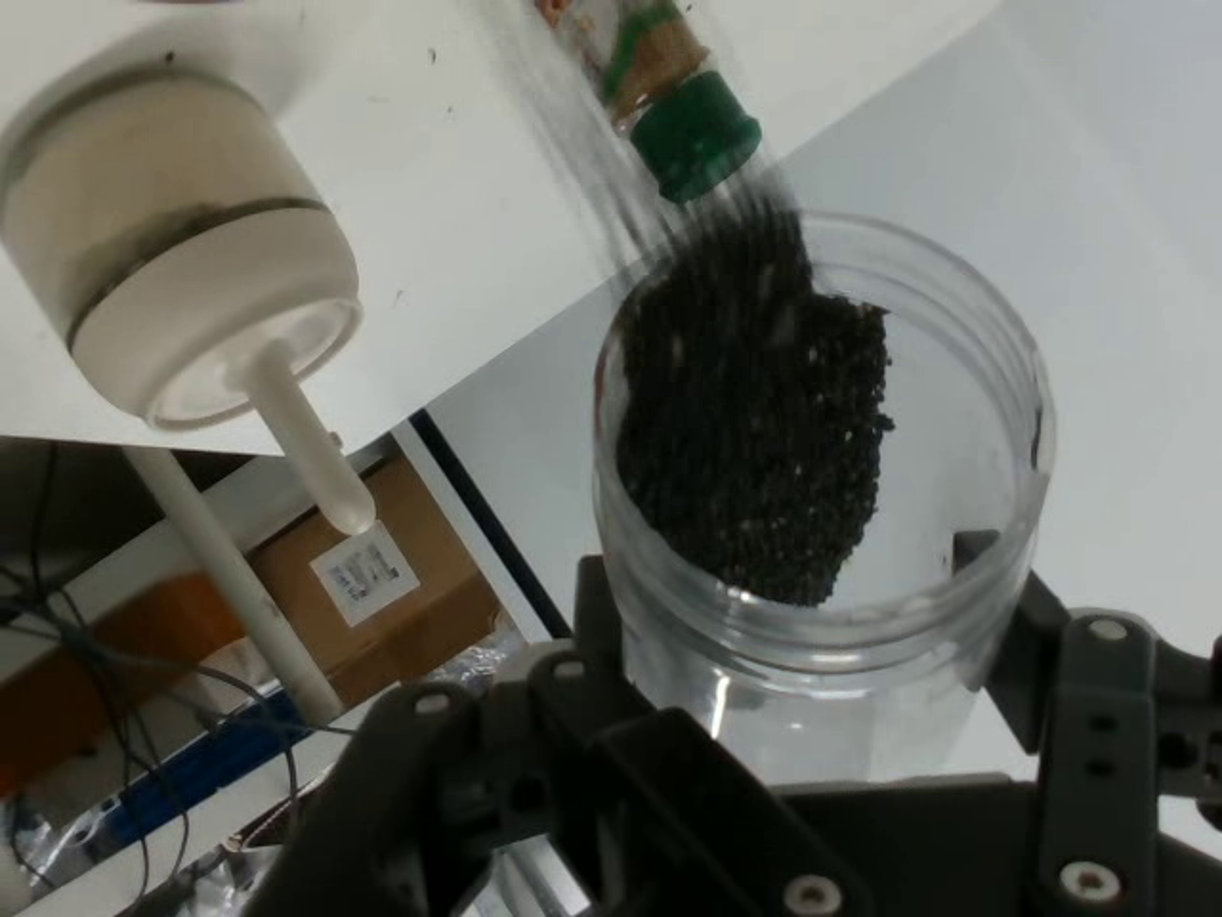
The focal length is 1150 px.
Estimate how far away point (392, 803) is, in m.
0.117
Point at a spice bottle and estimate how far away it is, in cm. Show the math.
Location: (646, 65)
Opposite edges: (605, 108), (700, 44)
Apparent span = sqrt((700 - 605)^2 + (108 - 44)^2) = 115 px
True span ≈ 3.3 cm
Depth = focal length * true span / apparent span = 1150 * 3.3 / 115 = 33.0 cm
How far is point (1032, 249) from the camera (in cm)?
106.0
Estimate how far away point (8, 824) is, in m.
1.334
